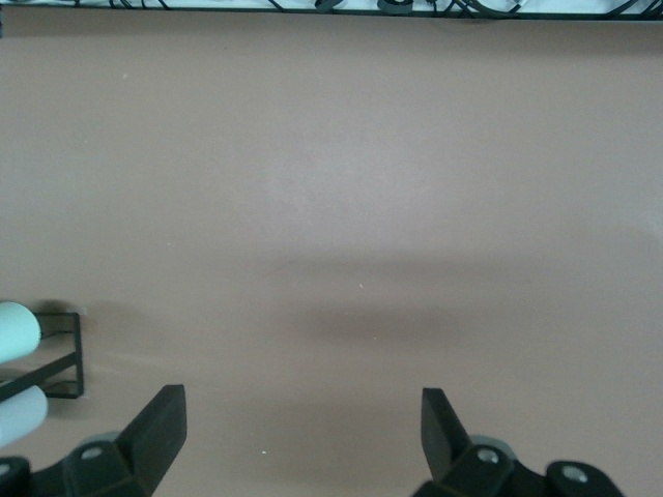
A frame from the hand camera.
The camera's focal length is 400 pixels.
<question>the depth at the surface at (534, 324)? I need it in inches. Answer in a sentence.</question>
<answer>The surface at (534, 324) appears at a camera distance of 22.4 inches.</answer>
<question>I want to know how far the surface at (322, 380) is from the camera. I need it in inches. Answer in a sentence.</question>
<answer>The camera is separated from the surface at (322, 380) by 23.3 inches.</answer>
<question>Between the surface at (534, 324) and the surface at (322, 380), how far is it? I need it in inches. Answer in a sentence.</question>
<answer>The Euclidean distance from the surface at (322, 380) to the surface at (534, 324) measures 12.4 inches.</answer>
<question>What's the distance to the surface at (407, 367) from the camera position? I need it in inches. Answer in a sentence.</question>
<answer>The estimated depth of the surface at (407, 367) from the camera is 23.0 inches.</answer>
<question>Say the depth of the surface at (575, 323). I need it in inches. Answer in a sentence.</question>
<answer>Measured from the camera, the surface at (575, 323) is 22.2 inches away.</answer>
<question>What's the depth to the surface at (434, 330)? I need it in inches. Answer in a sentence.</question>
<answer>The range from the camera to the surface at (434, 330) is 22.7 inches.</answer>
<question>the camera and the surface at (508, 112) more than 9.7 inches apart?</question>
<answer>yes</answer>
